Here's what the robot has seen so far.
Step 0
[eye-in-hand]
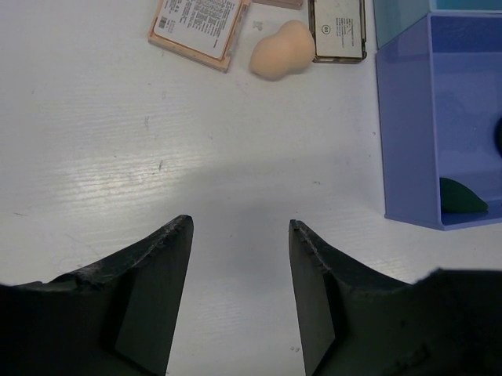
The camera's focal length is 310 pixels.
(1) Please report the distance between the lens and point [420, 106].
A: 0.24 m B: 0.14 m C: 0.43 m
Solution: A
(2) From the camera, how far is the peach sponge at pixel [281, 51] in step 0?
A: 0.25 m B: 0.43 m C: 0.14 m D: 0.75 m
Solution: A
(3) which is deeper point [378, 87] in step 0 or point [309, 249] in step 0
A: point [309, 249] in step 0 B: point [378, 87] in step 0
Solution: B
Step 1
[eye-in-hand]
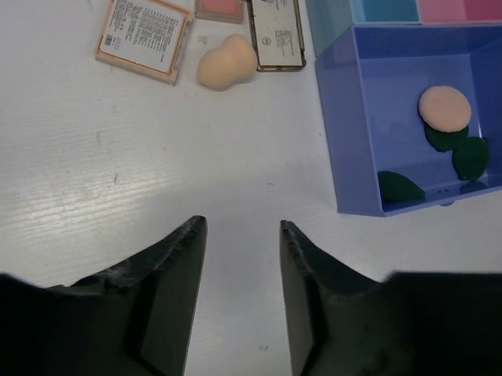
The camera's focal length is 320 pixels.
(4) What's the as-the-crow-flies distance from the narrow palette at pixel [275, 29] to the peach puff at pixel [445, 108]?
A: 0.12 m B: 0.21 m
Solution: B
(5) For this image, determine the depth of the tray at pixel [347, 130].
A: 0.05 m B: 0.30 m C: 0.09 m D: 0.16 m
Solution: B
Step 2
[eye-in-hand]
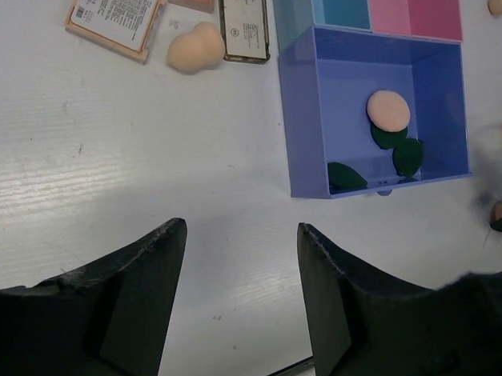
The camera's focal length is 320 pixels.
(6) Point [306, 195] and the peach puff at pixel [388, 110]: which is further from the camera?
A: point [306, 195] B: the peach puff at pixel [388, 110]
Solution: B
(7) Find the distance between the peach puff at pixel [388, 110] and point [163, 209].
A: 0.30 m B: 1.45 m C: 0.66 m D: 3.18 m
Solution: A
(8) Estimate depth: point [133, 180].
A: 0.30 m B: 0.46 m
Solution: A
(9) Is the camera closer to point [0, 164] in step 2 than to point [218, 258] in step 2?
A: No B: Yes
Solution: B
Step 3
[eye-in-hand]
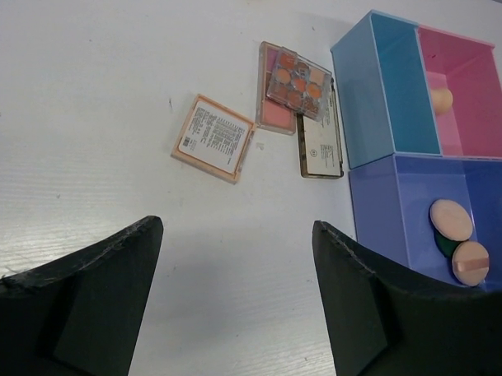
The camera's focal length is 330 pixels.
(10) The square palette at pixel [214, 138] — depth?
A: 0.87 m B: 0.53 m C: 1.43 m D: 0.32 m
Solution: D
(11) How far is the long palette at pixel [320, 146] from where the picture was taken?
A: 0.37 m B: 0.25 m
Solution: A
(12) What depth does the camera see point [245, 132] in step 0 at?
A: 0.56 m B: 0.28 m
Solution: B
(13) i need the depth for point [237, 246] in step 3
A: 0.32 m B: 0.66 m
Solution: A
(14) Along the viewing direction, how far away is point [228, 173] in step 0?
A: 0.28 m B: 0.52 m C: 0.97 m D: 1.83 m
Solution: A
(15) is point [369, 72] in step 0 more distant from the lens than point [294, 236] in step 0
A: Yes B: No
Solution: A
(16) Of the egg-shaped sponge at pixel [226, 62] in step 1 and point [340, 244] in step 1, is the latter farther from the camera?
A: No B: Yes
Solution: B
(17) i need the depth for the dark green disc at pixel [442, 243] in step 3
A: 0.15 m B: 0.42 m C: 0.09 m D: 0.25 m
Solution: B
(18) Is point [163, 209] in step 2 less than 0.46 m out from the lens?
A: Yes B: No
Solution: A
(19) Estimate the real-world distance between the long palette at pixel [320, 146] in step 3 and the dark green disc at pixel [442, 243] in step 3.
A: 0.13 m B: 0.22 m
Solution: B
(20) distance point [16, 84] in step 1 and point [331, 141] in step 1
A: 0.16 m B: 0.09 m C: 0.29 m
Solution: C
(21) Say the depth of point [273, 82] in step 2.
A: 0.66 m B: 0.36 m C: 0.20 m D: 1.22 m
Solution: B
